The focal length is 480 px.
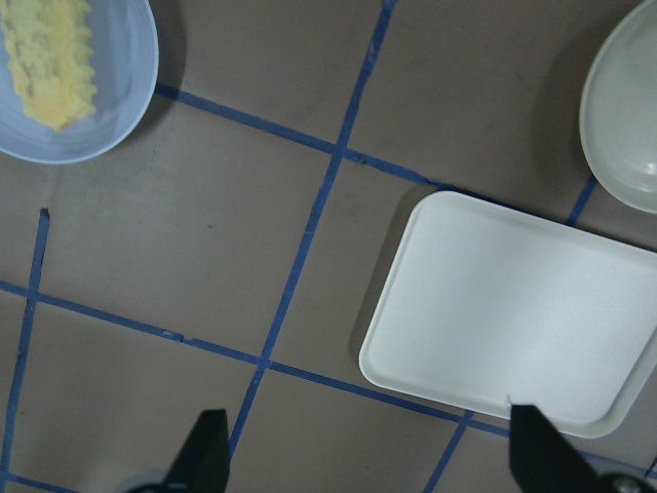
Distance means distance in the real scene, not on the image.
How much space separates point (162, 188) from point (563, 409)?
0.487 m

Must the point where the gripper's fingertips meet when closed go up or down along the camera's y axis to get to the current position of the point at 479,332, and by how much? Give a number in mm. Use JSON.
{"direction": "down", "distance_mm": 32}

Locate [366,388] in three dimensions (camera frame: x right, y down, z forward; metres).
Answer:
(0.040, 0.155, 0.521)

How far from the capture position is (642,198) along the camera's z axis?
44.6 cm

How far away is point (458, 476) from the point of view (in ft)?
1.836

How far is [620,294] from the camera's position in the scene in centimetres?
48.9

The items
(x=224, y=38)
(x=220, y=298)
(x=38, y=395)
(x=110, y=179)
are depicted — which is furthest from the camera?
(x=38, y=395)

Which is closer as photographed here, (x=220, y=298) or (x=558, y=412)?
(x=220, y=298)

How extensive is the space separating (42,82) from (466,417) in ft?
1.717

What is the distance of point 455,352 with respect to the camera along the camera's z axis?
507mm

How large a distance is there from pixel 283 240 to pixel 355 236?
7.1 centimetres

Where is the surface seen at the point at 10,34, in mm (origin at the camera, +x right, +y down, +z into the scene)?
(-249, -165, 368)

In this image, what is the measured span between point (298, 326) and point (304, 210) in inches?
4.90

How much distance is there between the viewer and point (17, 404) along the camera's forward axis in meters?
0.523

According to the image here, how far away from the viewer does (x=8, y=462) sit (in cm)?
54.8

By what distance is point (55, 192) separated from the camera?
45.3 centimetres

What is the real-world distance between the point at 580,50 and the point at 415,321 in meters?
0.294

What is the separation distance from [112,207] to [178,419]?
9.62 inches

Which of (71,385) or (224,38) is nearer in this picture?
(224,38)

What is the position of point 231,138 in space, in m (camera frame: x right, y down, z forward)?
(-0.091, -0.100, 0.438)

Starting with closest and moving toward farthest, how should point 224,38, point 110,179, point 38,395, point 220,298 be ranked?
point 224,38 < point 110,179 < point 220,298 < point 38,395

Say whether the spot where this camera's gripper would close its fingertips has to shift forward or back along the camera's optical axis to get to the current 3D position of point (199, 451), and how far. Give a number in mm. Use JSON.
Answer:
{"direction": "back", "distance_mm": 40}

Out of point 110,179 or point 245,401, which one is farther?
point 245,401

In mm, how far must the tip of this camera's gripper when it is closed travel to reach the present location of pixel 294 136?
323

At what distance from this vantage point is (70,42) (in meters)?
0.374

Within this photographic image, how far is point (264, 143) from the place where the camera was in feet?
1.443

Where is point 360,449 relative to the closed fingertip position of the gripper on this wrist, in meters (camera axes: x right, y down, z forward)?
(0.023, 0.174, 0.386)
